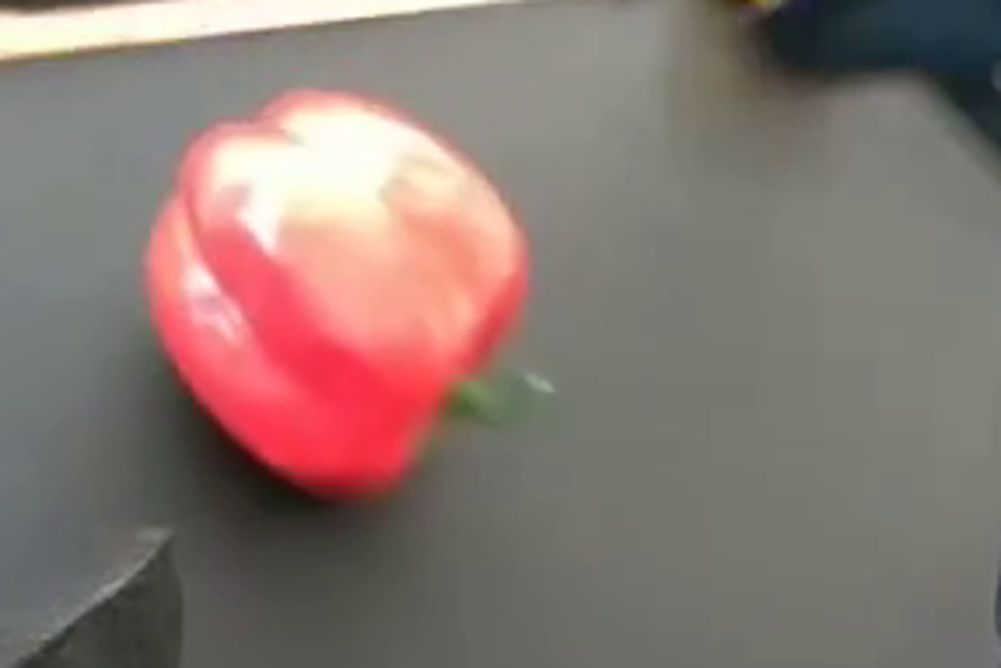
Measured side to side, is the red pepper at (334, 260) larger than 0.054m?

Yes

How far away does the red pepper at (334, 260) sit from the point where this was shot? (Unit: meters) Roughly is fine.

0.24m

